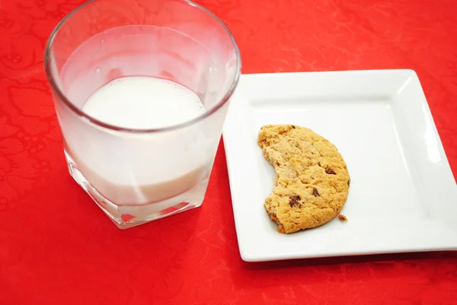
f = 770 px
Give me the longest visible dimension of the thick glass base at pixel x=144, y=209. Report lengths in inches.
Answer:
around 2.6 inches
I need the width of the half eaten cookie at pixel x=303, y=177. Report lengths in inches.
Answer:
around 1.9 inches
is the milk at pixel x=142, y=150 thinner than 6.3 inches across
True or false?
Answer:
true
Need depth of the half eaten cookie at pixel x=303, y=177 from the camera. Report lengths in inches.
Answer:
around 16.5 inches
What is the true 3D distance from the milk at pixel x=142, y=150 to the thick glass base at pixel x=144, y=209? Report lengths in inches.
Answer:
around 2.2 inches
